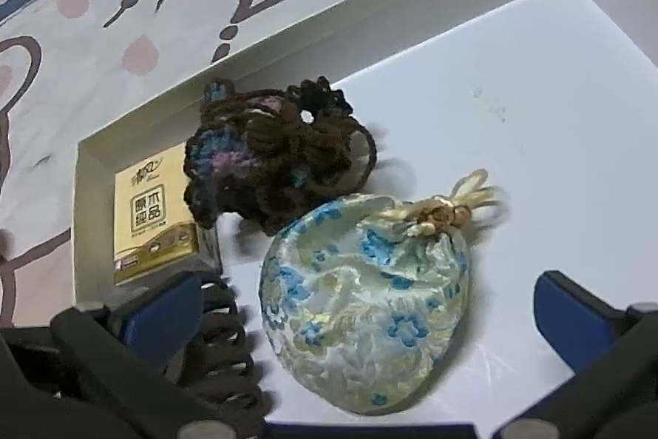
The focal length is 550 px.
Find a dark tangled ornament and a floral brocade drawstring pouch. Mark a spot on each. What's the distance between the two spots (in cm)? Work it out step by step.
Dark tangled ornament: at (268, 156), depth ≈ 23.7 cm
Floral brocade drawstring pouch: at (362, 293), depth ≈ 21.0 cm
Difference in the image plane ≈ 6.7 cm
Depth difference = 23.7 - 21.0 = 2.7 cm
Straight-line distance = √(difference in the image plane² + depth difference²) = √(6.7² + 2.7²) = 7.2 cm
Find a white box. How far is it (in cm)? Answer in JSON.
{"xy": [535, 56], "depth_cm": 28.9}
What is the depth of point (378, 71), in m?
0.309
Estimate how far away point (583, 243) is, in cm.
22.7
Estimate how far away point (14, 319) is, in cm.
27.8
